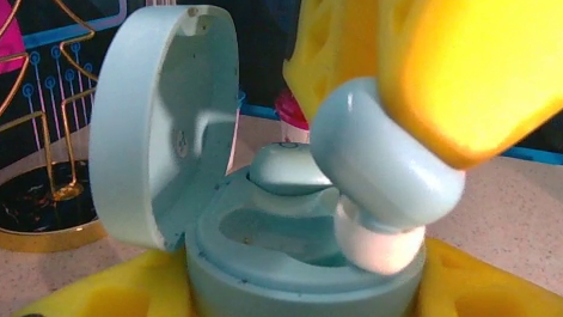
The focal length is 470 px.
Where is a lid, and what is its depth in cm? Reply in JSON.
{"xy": [161, 128], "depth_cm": 8.4}
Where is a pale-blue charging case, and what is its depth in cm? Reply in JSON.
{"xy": [281, 302], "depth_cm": 6.0}
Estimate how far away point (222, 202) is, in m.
0.081
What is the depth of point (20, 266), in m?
0.417
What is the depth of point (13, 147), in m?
0.592
